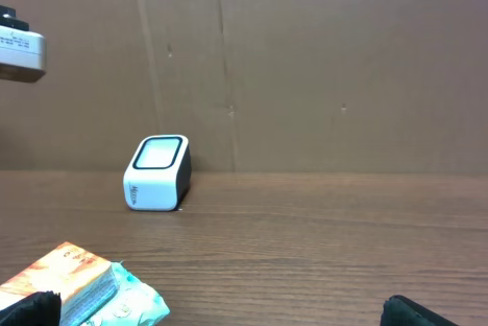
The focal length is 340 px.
Prompt: If every pixel's y were replaced by height minus y, which side would the pale green packet near column 127, row 317 land on, left or right? Answer in JSON.
Response: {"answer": "left"}

Prompt: Suppose the robot wants the pale green packet near column 127, row 317 to leave its view as fast as possible. Should it rotate the camera left or right? Answer in JSON.
Response: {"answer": "right"}

